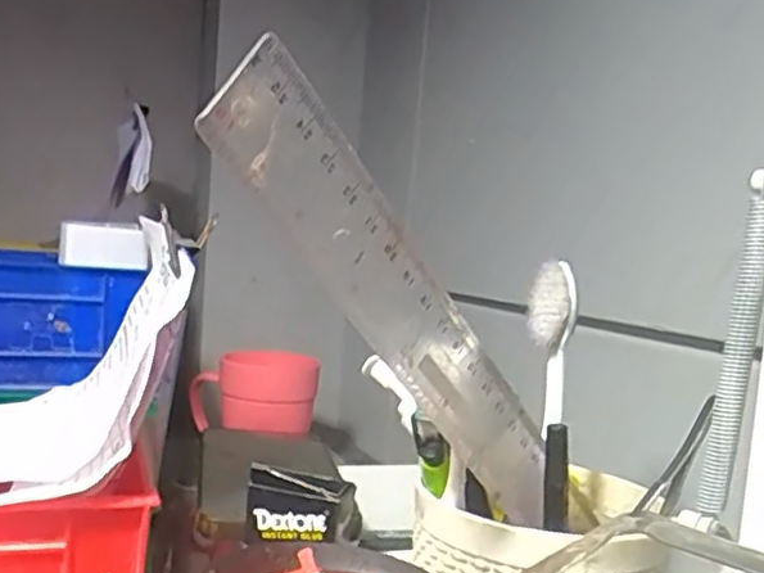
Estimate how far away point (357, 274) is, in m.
0.217
